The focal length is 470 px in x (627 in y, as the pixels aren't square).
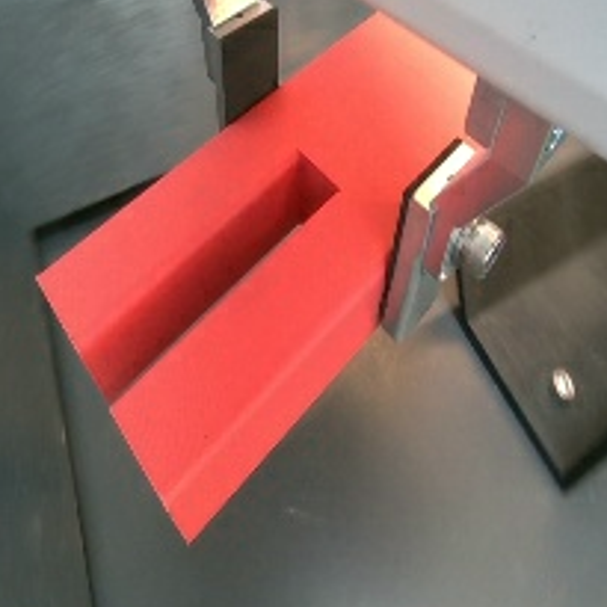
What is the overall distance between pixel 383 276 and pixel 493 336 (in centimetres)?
13.8

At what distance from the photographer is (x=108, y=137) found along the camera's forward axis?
0.274 meters

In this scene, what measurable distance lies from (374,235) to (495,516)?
0.445 ft

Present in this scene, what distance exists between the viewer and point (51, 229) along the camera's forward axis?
276 millimetres

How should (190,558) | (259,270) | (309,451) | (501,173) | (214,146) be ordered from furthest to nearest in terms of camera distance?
(309,451), (190,558), (214,146), (259,270), (501,173)

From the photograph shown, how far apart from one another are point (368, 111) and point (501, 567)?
158 mm

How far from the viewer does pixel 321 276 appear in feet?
0.426

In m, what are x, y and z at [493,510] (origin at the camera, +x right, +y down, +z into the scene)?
(0.088, 0.072, 0.214)

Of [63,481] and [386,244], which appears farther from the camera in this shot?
[63,481]

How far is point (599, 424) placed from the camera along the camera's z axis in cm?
22.7

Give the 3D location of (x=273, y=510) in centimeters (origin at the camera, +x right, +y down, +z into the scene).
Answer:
(-1.4, 7.1, 21.0)

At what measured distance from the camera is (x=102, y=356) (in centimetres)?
12.9

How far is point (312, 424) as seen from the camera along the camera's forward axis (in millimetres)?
230

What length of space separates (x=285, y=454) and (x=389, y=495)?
2.00 inches

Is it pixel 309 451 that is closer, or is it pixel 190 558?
pixel 190 558

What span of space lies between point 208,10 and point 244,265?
61mm

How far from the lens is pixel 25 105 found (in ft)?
0.843

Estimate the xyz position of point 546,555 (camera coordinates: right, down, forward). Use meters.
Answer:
(0.109, 0.085, 0.207)

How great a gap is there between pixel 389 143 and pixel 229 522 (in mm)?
140

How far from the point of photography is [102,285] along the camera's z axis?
5.09 inches

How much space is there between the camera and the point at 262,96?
167mm

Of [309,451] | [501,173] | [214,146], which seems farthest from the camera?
[309,451]

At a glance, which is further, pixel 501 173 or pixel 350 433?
pixel 350 433
